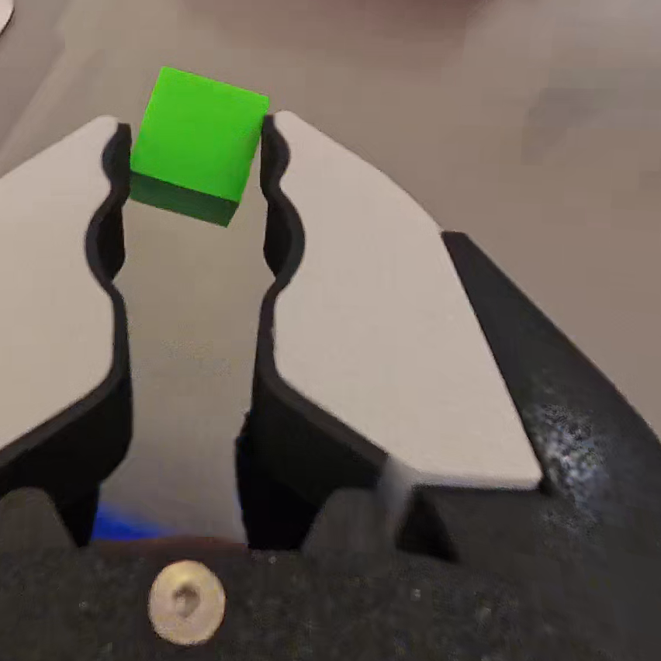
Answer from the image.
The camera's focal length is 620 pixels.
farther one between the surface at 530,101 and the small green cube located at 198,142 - The surface at 530,101
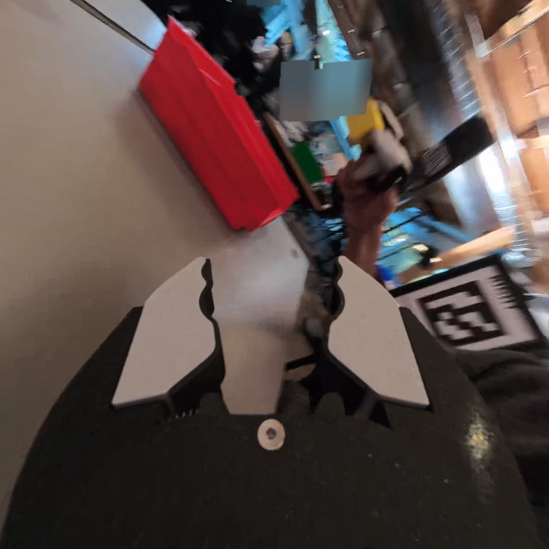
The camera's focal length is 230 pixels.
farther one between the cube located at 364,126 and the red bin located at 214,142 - The red bin
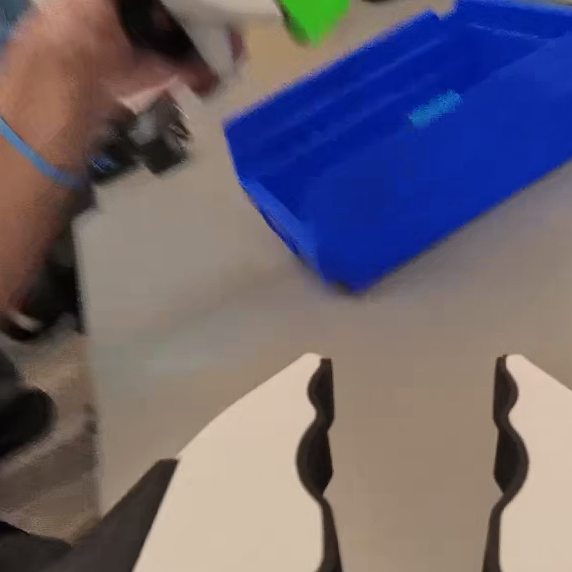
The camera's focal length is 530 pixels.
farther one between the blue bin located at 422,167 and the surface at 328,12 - The blue bin located at 422,167
